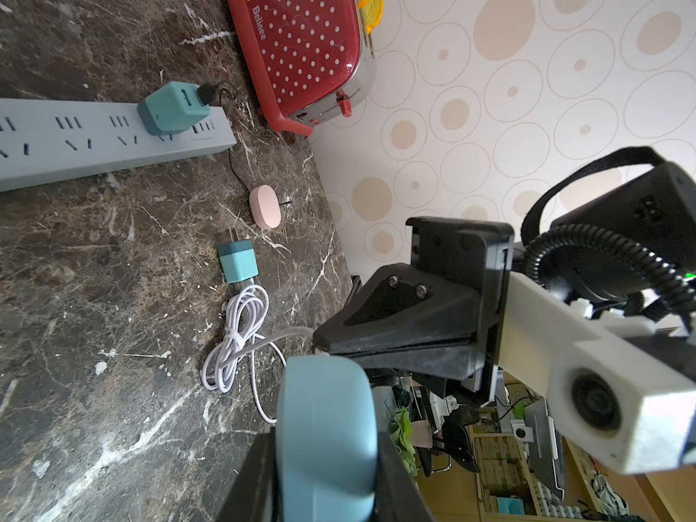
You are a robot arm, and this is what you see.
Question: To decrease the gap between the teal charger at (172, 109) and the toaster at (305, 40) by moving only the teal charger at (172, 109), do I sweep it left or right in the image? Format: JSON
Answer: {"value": "right"}

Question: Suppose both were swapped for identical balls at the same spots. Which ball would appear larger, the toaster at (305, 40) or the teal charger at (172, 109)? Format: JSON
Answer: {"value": "the teal charger"}

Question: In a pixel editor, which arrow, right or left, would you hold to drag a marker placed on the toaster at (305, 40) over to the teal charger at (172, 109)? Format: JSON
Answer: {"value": "left"}

